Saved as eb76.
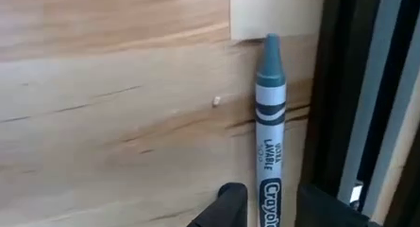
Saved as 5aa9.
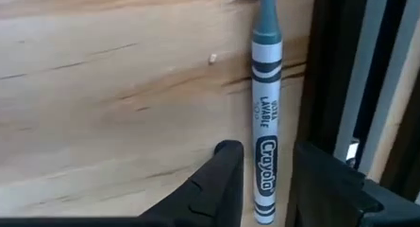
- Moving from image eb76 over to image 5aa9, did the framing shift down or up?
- down
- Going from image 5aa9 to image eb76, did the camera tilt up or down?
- up
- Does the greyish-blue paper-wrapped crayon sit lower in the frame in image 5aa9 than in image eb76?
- no
